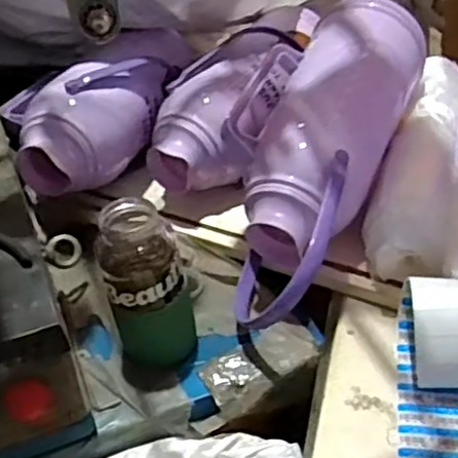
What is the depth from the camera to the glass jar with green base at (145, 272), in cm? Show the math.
Opposite edges: (120, 198), (173, 367)
True span across the view ≈ 19.0 cm
Span in pixels = √((173 − 120)² + (367 − 198)²) = 177 px
Focal length ≈ 680 px
Depth = focal length × true span / span in pixels = 680 × 19.0 / 177 = 73.0 cm
